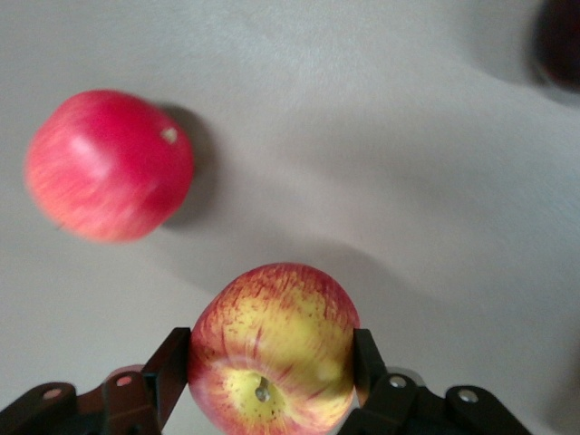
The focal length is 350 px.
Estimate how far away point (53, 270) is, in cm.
27.0
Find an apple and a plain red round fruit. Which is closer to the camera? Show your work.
Apple: at (271, 348), depth ≈ 12.6 cm
Plain red round fruit: at (110, 162), depth ≈ 15.6 cm
Compare the depths: 12.6 < 15.6
Closer: apple
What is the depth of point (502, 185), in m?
0.187
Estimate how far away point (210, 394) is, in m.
0.137
